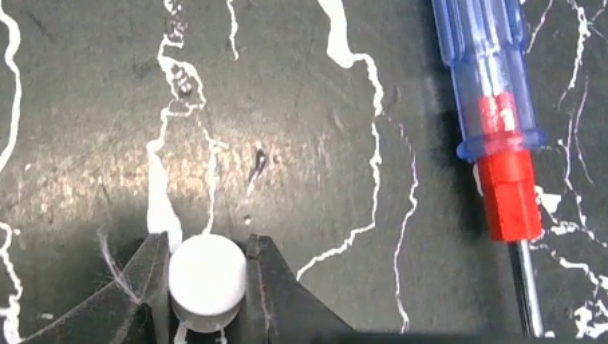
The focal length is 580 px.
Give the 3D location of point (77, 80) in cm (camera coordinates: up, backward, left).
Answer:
(2.4, -15.0, 6.1)

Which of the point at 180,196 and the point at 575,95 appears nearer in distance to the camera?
the point at 180,196

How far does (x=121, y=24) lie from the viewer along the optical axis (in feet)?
0.51

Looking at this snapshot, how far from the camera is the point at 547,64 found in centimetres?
19.5

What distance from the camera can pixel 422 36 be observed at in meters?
0.18

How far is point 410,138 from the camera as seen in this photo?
0.585 ft

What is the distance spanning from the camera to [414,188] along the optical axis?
0.18 metres

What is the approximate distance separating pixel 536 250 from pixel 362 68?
78 millimetres

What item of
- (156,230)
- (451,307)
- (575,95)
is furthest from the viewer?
(575,95)

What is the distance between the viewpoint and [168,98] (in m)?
0.16

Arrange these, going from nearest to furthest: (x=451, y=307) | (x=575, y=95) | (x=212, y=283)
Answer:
(x=212, y=283) → (x=451, y=307) → (x=575, y=95)

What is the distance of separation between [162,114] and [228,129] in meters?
0.02

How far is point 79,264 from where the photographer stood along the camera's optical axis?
146 millimetres

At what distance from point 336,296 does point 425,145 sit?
0.173 ft

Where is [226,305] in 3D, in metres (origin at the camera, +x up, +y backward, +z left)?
(-0.030, -0.127, 0.017)

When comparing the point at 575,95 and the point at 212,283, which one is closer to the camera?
the point at 212,283

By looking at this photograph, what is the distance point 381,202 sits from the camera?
17.3cm

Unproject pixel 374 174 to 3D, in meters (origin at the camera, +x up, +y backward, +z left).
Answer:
(-0.001, -0.174, -0.020)

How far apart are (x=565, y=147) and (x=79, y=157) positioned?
149mm

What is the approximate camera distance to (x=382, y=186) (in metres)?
0.17

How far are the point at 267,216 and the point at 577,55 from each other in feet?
0.38

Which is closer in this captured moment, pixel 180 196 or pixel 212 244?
pixel 212 244

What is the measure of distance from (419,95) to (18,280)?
0.411ft
